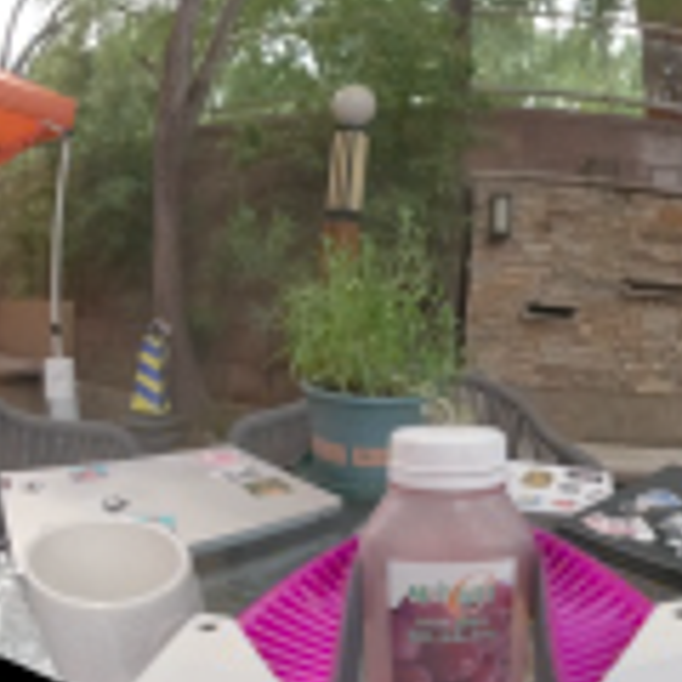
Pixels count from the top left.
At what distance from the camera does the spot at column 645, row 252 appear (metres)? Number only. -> 2.68
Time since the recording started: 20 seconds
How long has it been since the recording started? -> It has been 20 seconds since the recording started.
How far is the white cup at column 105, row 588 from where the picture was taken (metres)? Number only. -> 0.22
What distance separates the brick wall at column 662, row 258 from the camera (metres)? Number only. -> 2.65
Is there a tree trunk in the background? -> Yes, there is.
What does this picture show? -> An outdoor patio table holds a cup, a bottle of pinkish drink, a bright basket and sticker-covered laptops, with a potted plant and a stone wall behind.
